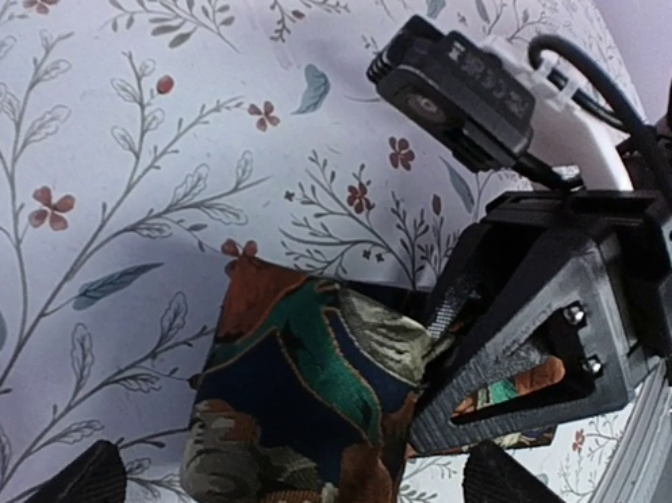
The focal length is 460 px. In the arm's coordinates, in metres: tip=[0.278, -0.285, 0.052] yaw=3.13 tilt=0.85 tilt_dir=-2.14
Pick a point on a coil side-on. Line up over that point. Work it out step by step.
Coil side-on: at (298, 407)
Where the gripper would land: (295, 470)
Error right in the image ≈ 0.001 m
Error up in the image ≈ 0.014 m
Image right, in the arm's axes = (cos(yaw), sin(yaw)) = (cos(3.13), sin(3.13)) = (-1.000, 0.012)
Image up, in the arm's axes = (-sin(yaw), cos(yaw)) = (-0.012, -1.000)
Move = error right × image right + error up × image up = 0.001 × (-1.000, 0.012) + 0.014 × (-0.012, -1.000) = (-0.001, -0.014) m
Target = tip + move = (0.278, -0.285) + (-0.001, -0.014) = (0.277, -0.299) m
Distance to move = √((-0.001)² + (-0.014)²) = 0.014 m
Lined up before moving (within 0.02 m)? 0.014 < 0.02, so yes
